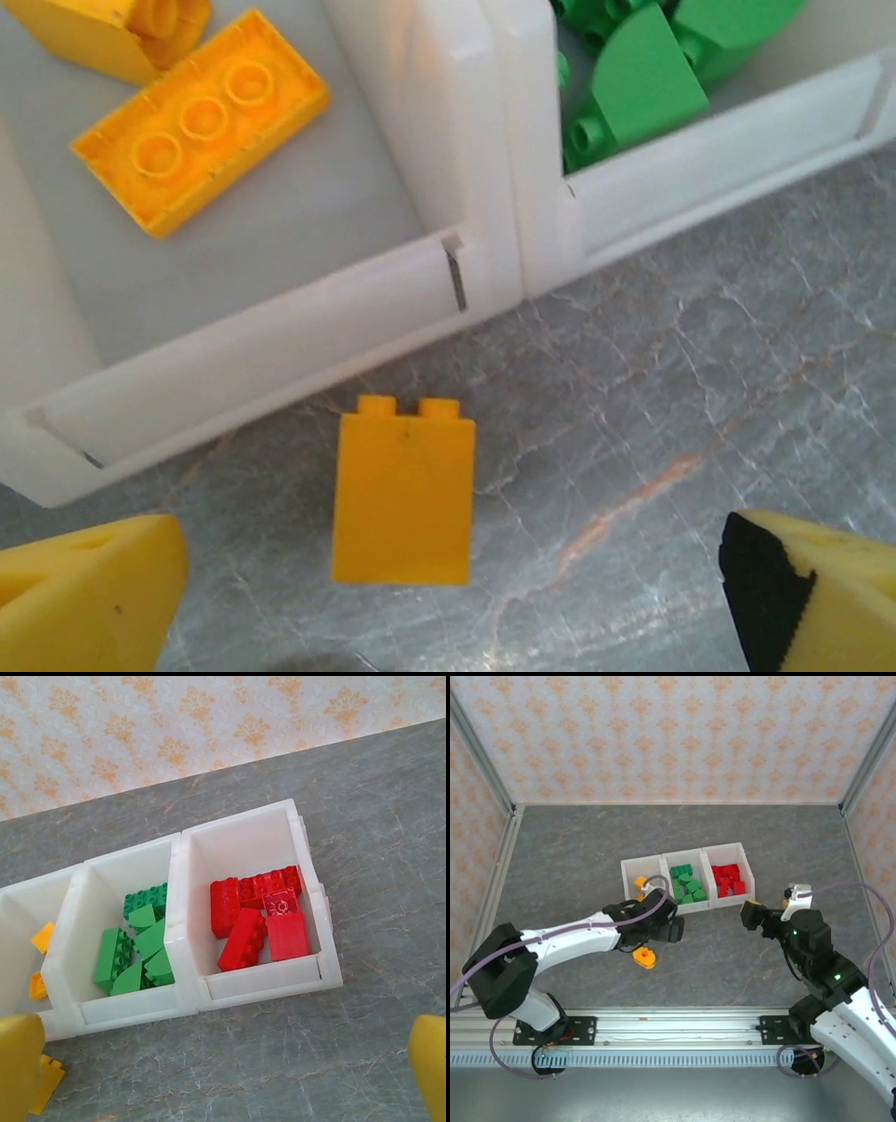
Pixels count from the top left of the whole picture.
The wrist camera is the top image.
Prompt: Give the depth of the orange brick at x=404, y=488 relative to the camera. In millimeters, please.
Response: Approximately 129 millimeters.

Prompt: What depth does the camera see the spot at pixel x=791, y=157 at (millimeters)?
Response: Approximately 142 millimeters.

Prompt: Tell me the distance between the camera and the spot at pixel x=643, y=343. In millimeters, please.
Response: Approximately 170 millimeters.

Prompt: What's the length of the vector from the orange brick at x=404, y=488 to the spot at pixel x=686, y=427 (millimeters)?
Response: Approximately 93 millimeters.

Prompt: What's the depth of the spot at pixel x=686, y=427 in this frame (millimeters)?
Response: Approximately 169 millimeters.

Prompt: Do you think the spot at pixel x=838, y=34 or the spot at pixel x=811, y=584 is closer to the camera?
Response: The spot at pixel x=811, y=584.

